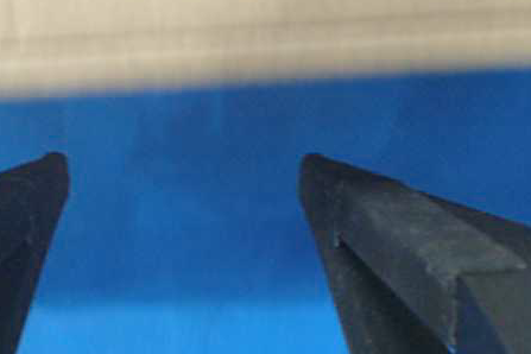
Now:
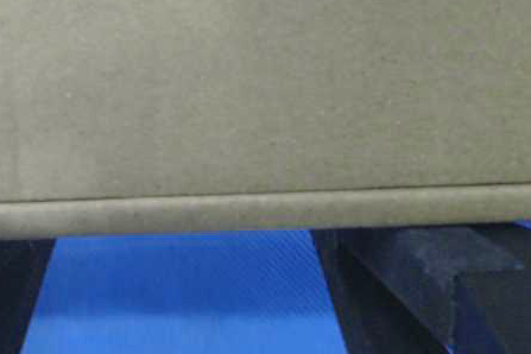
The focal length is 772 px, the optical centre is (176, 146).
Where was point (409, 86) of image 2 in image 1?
out of view
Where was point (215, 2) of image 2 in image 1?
out of view
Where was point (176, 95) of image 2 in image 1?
out of view
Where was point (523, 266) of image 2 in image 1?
on the gripper
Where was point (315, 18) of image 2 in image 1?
out of view
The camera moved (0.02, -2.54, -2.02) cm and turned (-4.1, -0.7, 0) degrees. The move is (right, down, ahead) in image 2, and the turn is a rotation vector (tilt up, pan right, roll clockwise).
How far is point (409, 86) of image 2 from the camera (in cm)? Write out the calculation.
Same point in image 1: out of view, so can't triangulate
Depth ≈ 9.3 cm
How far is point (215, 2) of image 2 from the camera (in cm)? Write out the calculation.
Same point in image 1: out of view, so can't triangulate
Depth ≈ 8.7 cm
